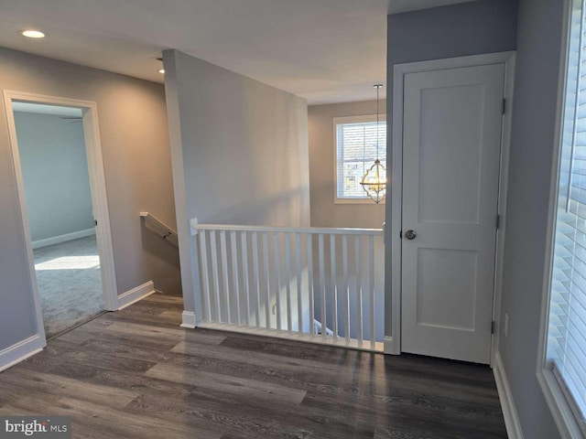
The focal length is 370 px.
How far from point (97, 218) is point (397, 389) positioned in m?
3.13

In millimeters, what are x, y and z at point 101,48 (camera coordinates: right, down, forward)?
(-1508, -1350, 2932)

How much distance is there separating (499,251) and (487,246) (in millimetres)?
77

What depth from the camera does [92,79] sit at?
11.6 ft

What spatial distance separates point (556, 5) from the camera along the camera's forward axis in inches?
57.8

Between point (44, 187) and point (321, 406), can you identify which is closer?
point (321, 406)

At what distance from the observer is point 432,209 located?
257cm

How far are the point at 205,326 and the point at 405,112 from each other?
2446 millimetres

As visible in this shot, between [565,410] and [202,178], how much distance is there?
9.78ft

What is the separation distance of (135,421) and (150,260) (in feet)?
7.85

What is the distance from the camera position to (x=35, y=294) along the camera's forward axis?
3.03m

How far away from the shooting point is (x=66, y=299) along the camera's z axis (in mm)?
4293

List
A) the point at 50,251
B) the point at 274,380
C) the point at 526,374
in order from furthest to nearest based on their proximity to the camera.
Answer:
the point at 50,251, the point at 274,380, the point at 526,374

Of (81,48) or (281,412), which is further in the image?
(81,48)

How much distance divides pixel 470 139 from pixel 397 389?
168 cm

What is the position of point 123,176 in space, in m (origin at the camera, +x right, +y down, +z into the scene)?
(-1.79, -0.46, 3.92)

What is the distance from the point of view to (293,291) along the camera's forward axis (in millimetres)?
5566

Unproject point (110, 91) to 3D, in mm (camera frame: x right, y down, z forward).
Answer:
(-1825, -1276, 3725)

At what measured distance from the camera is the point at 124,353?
296 cm

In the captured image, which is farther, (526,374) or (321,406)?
(321,406)

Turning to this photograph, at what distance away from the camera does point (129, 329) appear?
339 cm

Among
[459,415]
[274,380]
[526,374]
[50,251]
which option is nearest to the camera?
[526,374]

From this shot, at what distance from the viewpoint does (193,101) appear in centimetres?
326
